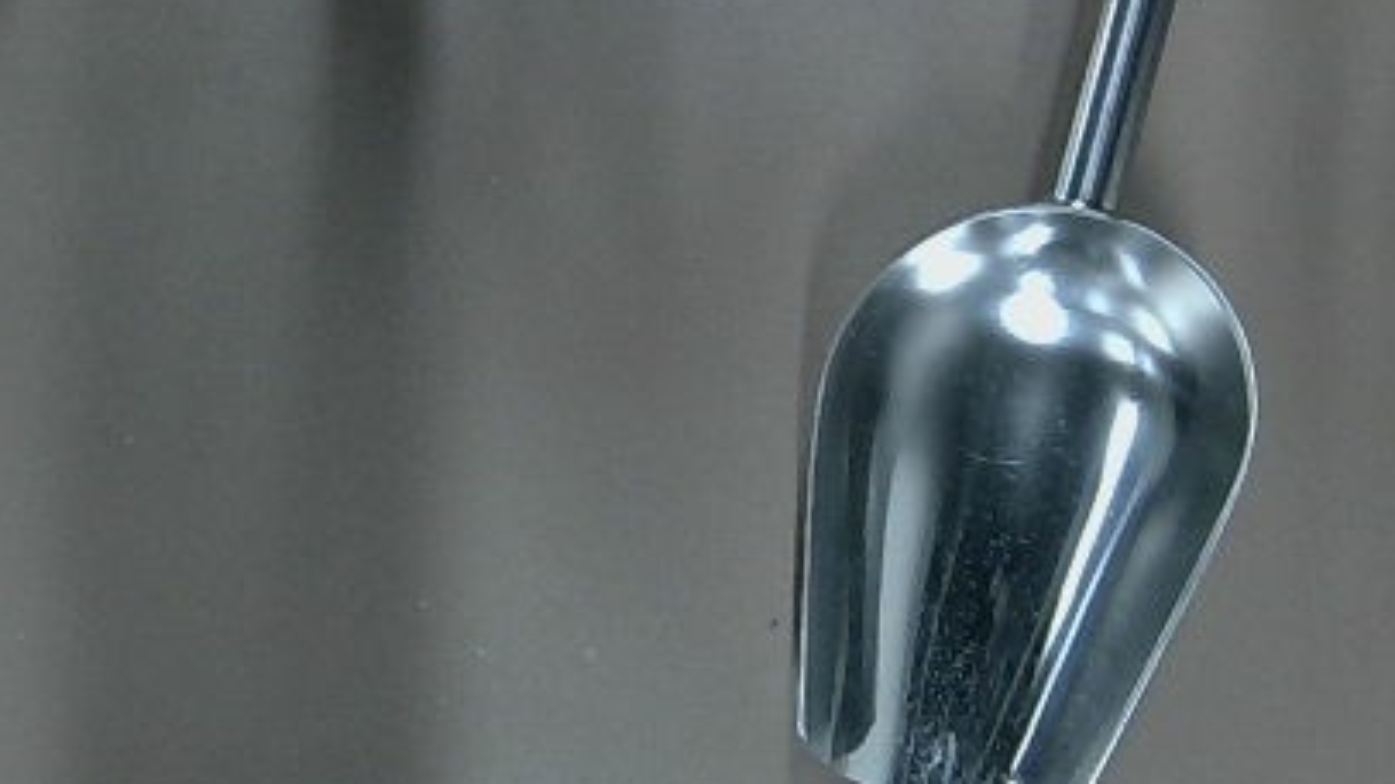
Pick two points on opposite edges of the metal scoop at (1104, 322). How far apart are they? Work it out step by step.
Actual size ≈ 8.0 cm
Edges: (934, 238), (1251, 396)
Size in pixels = sqrt((1251 - 934)^2 + (396 - 238)^2) = 354 px
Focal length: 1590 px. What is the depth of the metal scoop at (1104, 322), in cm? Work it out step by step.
Depth = focal length * actual size / size in pixels = 1590 * 8.0 / 354 = 35.9 cm
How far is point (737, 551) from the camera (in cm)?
39.4
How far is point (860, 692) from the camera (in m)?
0.380
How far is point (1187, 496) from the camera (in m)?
0.363
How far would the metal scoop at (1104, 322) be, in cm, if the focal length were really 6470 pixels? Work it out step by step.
Depth = focal length * actual size / size in pixels = 6470 * 8.0 / 354 = 146.2 cm
